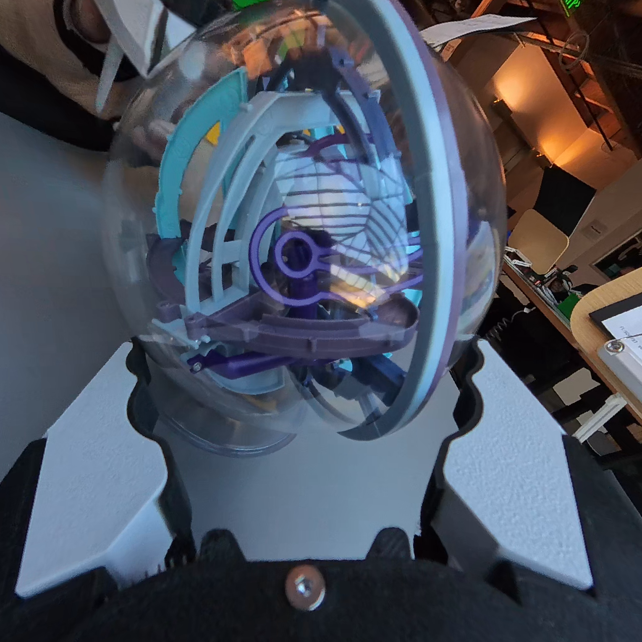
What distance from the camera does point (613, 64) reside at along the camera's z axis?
4824mm

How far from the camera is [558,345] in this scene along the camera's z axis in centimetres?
167.1

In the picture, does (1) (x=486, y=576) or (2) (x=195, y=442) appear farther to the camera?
(2) (x=195, y=442)

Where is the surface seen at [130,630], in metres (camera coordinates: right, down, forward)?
(-0.026, 0.042, 0.041)

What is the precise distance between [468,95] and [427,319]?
0.067 metres

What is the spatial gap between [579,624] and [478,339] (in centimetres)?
8.4

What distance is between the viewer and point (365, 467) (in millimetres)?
223

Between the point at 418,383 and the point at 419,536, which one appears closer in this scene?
the point at 418,383

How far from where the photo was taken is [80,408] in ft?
0.279

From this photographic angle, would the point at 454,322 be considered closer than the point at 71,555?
No

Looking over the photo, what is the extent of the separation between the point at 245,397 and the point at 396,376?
4.9 cm

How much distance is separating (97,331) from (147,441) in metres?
0.126

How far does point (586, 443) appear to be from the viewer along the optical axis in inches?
41.67

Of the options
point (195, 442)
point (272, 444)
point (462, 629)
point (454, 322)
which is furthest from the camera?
point (272, 444)

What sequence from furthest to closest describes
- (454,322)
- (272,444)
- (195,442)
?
(272,444), (195,442), (454,322)

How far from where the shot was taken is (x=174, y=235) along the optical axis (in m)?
0.104

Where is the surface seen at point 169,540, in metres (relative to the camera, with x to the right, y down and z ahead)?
(-0.033, 0.048, 0.069)

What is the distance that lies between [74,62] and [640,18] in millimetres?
7010

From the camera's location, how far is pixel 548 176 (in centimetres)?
183.5

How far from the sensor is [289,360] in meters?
0.098

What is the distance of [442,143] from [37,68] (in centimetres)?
29.4

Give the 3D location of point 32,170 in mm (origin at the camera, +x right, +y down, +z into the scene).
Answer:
(-190, -97, 226)

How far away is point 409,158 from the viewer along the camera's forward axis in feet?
0.279
